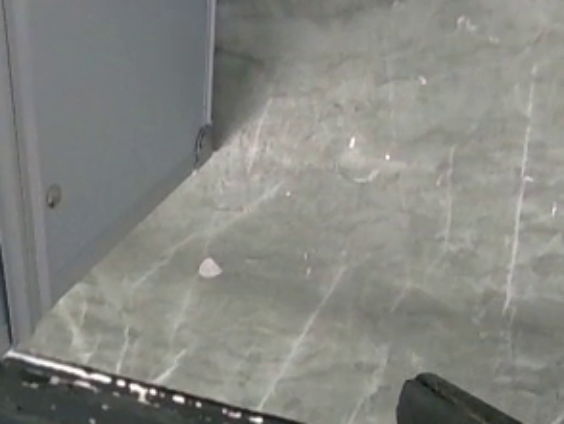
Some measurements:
Question: Tell me the distance from the camera to the surface at 553,352. Give it in cm.
Answer: 28.0

Question: What's the distance to the surface at 371,114 from the camera position? Give it in cm.
Answer: 26.3

Question: The surface at 177,319 is how far from the camera? Give it in cm.
Answer: 33.3

Question: The surface at 511,300 and the surface at 154,2: which is further from the camera?
Answer: surface at 511,300

